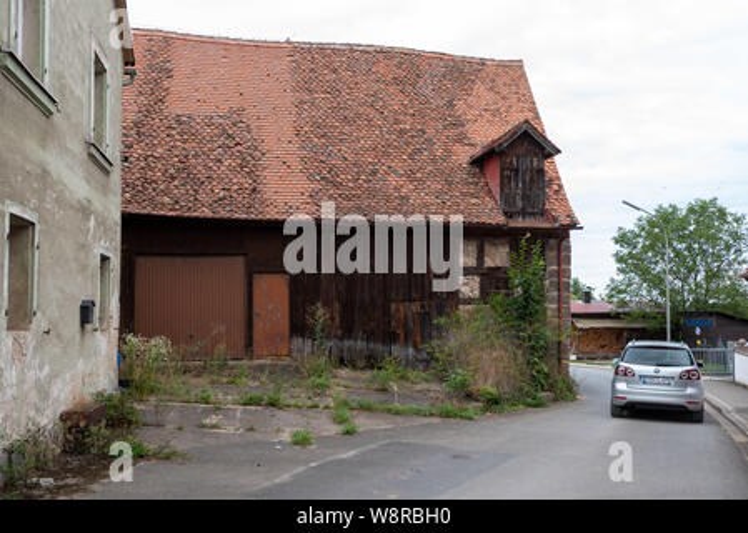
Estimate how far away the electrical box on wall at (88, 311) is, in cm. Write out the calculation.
Edges: (87, 299), (87, 326)
True size: about 36.0 cm
Apparent size = 326 - 299 = 27 px
Focal length: about 740 px
Distance from the camera = focal length * true size / apparent size = 740 * 36.0 / 27 = 986.7 cm
